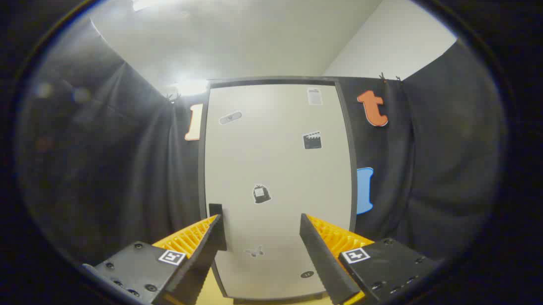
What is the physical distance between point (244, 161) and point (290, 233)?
223 mm

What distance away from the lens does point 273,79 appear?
41.5 centimetres

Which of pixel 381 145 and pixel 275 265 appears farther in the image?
pixel 381 145

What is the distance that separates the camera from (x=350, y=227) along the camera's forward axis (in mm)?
335

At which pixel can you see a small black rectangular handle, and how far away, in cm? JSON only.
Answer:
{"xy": [215, 210], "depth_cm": 33.2}

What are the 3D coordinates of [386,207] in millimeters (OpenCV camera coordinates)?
(685, 372, 738)

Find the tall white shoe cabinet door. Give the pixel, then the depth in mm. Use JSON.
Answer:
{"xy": [286, 164], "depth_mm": 367}

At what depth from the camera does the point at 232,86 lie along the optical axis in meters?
0.408

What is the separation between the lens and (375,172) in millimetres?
797

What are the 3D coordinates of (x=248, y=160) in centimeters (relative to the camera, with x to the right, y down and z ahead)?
(-5.2, 2.1, 36.7)

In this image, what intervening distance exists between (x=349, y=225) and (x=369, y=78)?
1091 mm

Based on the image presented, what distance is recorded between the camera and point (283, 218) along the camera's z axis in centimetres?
34.3

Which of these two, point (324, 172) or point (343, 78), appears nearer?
point (324, 172)

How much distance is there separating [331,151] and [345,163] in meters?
0.049

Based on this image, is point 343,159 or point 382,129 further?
point 382,129

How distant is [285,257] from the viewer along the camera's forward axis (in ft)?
1.057

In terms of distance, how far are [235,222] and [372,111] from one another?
996 mm

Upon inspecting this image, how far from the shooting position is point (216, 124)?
384 millimetres

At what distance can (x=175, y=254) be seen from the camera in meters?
0.062
